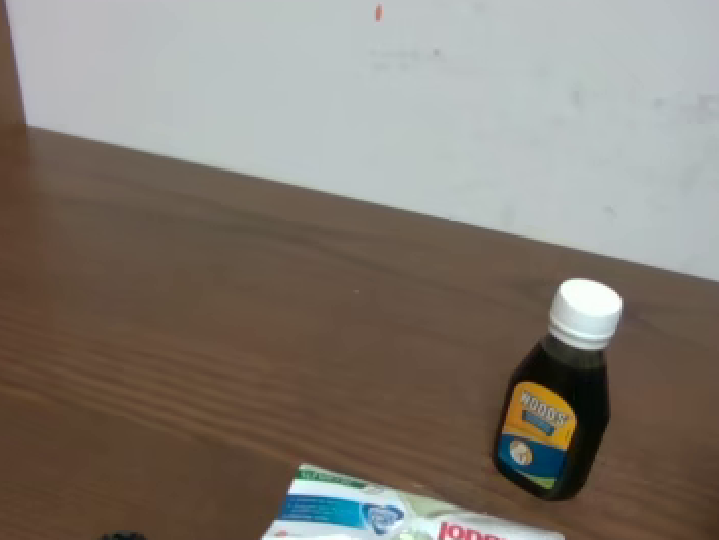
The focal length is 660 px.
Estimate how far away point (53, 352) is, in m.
0.380
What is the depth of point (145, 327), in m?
0.414
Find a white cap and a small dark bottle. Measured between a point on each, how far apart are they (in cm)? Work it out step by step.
White cap: at (581, 317), depth ≈ 29.0 cm
Small dark bottle: at (555, 417), depth ≈ 31.4 cm
Offset across the image ≈ 4.8 cm
Depth offset = 31.4 - 29.0 = 2.4 cm
Straight-line distance = √(offset across the image² + depth offset²) = √(4.8² + 2.4²) = 5.4 cm
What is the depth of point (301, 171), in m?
0.635
